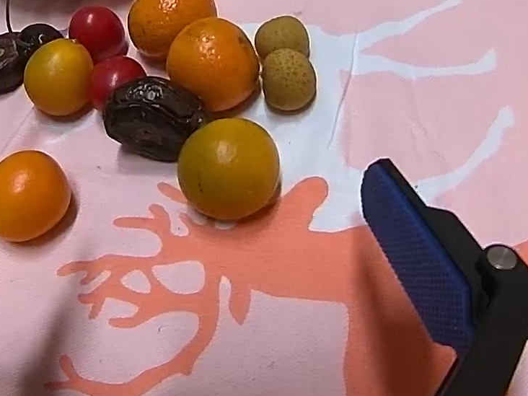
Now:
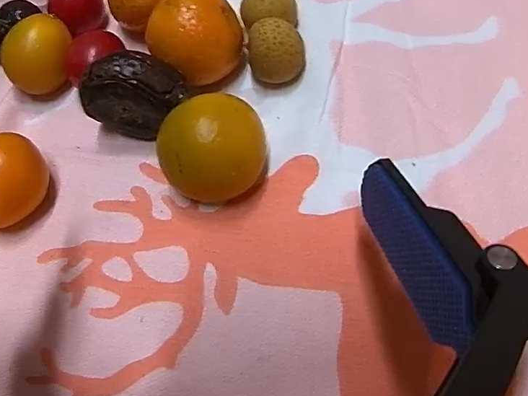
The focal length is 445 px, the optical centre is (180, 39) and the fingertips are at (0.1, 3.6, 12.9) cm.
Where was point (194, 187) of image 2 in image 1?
[212, 204]
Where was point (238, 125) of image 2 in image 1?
[254, 148]
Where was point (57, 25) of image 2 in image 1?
[79, 50]
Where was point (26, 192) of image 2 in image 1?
[48, 207]
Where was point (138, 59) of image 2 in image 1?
[161, 85]
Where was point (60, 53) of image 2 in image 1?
[83, 76]
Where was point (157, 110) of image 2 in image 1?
[178, 133]
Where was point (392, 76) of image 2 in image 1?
[396, 105]
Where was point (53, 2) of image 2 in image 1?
[75, 28]
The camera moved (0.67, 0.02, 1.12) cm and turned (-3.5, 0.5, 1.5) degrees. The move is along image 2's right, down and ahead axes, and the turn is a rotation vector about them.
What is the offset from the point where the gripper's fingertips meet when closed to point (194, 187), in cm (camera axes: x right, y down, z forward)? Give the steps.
In image 1: (212, 204)
Lens distortion: too large to triangulate
Estimated depth ≈ 13.8 cm
Right of the camera ≈ 0.5 cm
Down from the camera ≈ 4.8 cm
From the fingertips = (right, down, depth) - fingertips = (0.5, 4.8, 13.8) - (0.1, 3.6, 12.9) = (0.4, 1.2, 0.9) cm
Would closing now pinch that exact spot? maybe
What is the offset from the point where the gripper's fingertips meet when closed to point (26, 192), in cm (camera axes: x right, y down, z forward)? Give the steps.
In image 1: (48, 207)
Lens distortion: too large to triangulate
Estimated depth ≈ 15.3 cm
Right of the camera ≈ -5.8 cm
Down from the camera ≈ 5.7 cm
From the fingertips = (right, down, depth) - fingertips = (-5.8, 5.7, 15.3) - (0.1, 3.6, 12.9) = (-5.9, 2.1, 2.4) cm
Would closing now pinch that exact spot? no
